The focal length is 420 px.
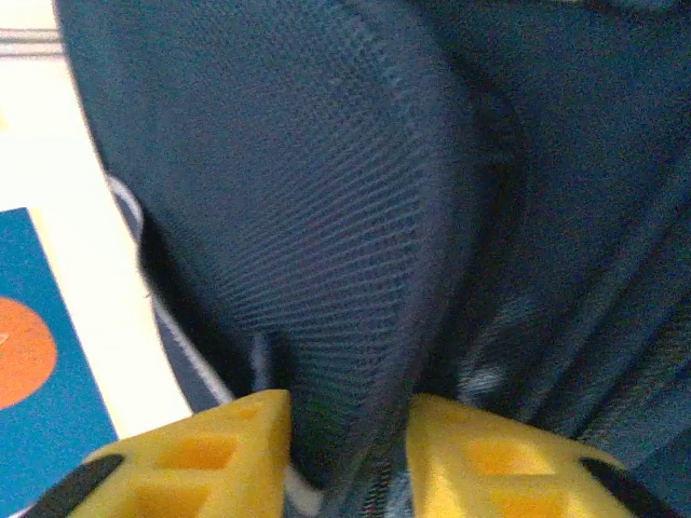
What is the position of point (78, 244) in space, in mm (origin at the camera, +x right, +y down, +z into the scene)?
(-416, -20, 662)

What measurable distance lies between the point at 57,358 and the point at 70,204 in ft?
0.78

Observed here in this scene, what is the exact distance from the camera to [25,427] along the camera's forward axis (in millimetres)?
605

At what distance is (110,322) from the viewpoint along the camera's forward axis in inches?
26.71

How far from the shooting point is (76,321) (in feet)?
2.14

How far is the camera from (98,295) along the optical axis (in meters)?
0.67

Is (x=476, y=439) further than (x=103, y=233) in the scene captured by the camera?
No

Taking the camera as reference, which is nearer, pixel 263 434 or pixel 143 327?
pixel 263 434

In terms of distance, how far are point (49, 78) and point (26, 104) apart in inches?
2.20

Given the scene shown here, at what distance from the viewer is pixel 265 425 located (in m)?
0.07

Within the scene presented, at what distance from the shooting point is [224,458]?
0.07 meters

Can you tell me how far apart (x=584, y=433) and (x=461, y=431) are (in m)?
0.04

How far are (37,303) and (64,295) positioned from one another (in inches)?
1.41

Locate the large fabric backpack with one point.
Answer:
(325,194)

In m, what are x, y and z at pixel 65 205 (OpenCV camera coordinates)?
(-0.433, -0.081, 0.656)

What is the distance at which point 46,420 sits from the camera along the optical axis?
61.9cm

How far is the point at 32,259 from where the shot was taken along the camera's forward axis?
0.63 metres
